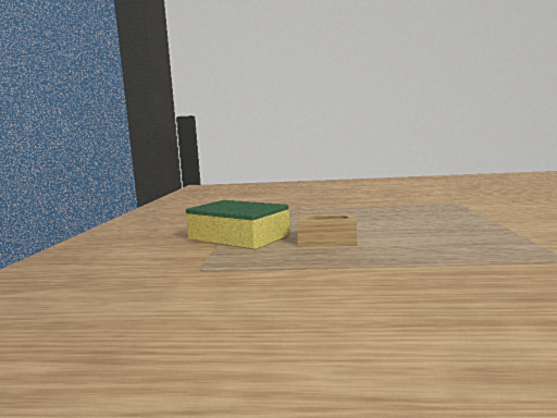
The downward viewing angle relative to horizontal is 11 deg.
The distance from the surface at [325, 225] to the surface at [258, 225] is 8 cm.
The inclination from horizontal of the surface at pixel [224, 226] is 90 deg.
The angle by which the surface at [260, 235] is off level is 90 deg.
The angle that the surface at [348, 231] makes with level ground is 90 deg.
